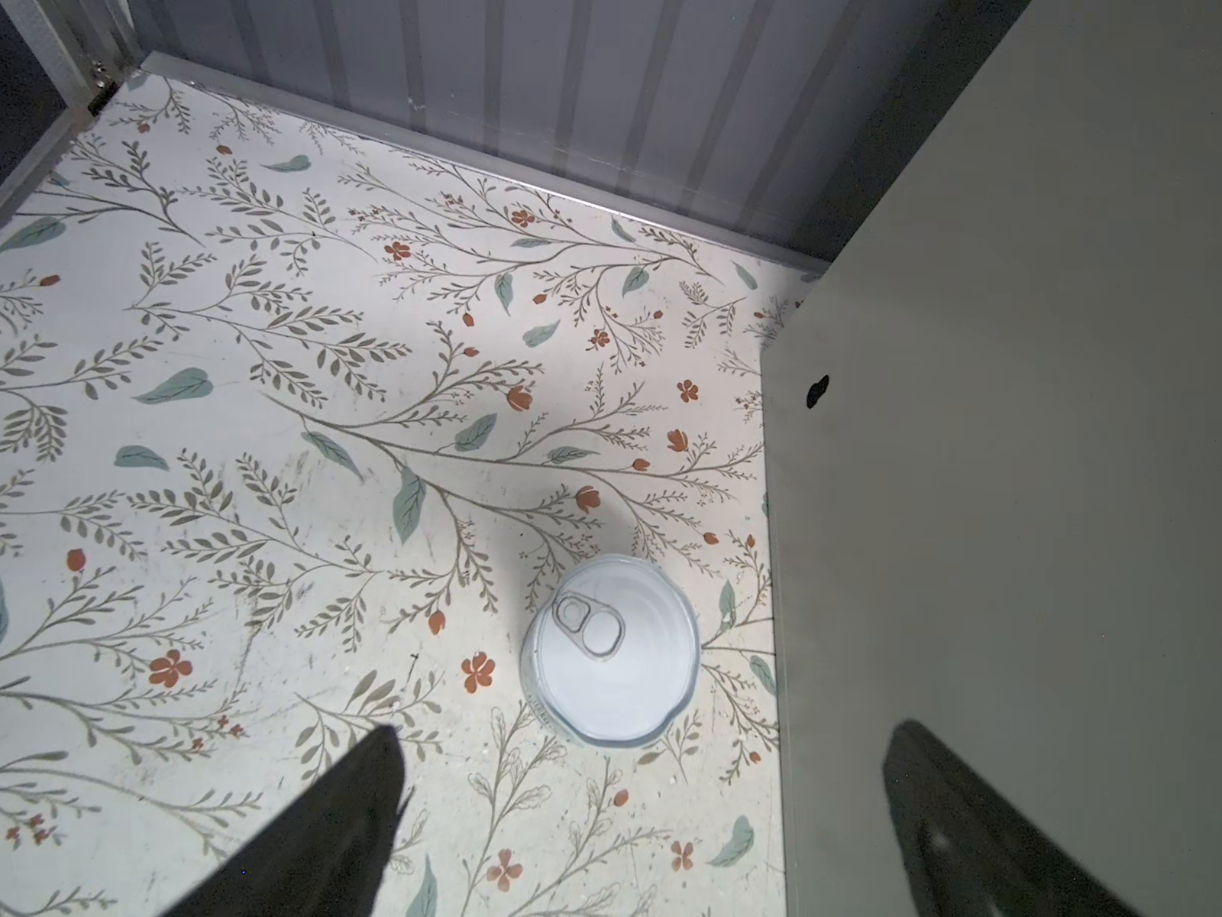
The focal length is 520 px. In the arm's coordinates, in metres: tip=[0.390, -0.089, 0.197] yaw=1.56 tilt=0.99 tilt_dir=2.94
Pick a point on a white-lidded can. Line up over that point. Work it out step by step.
White-lidded can: at (614, 646)
Spot straight below the gripper: (537, 760)
Gap right in the image ~ 0.024 m
Gap up in the image ~ 0.040 m
Image right, in the arm's axes = (cos(yaw), sin(yaw)) = (cos(1.56), sin(1.56)) = (0.011, 1.000)
Image up, in the arm's axes = (-sin(yaw), cos(yaw)) = (-1.000, 0.011)
Move = gap right * image right + gap up * image up = 0.024 * (0.011, 1.000) + 0.040 * (-1.000, 0.011) = (-0.040, 0.024) m
Target = tip + move = (0.390, -0.089) + (-0.040, 0.024) = (0.350, -0.065) m
Distance to move = sqrt((-0.040)**2 + 0.024**2) = 0.047 m
Lined up to begin with (within 0.02 m)? 0.047 >= 0.02, so no
